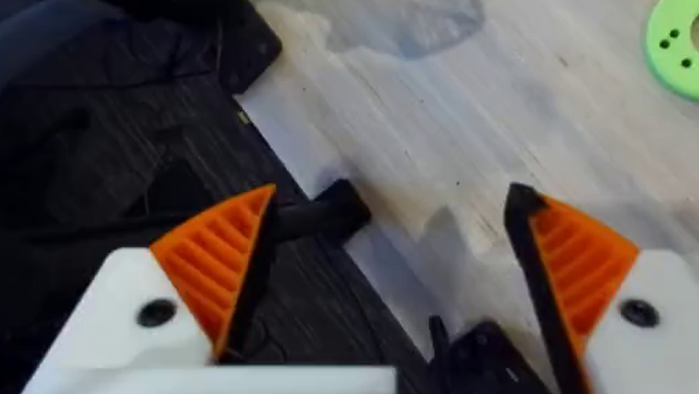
**Question:** Report the depth value at the point at <359, 128>. In millimeters, please.
**Answer:** 439 mm

**Question:** Compute the depth of the point at <373, 195> in camera coordinates. In millimeters, please.
**Answer:** 437 mm

**Question:** Camera distance of the point at <505, 360> (millimeters)?
**Answer:** 388 mm

**Question:** Give the depth of the point at <25, 109> relative to the camera. In millimeters, please.
**Answer:** 1767 mm

